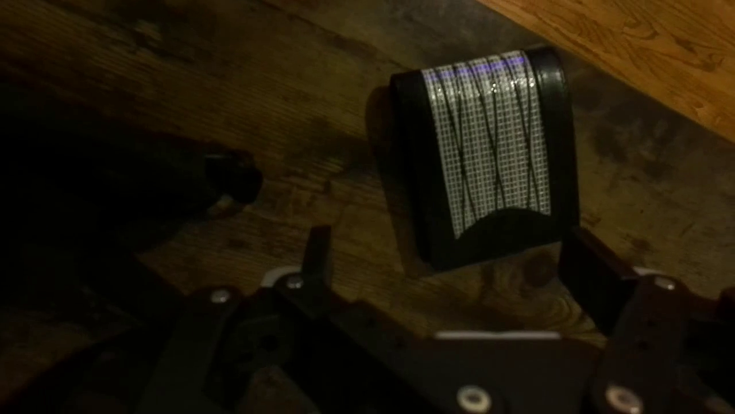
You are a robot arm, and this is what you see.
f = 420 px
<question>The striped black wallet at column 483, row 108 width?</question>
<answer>around 9.5 cm</answer>
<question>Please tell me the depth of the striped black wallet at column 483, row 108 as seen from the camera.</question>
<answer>around 22.5 cm</answer>
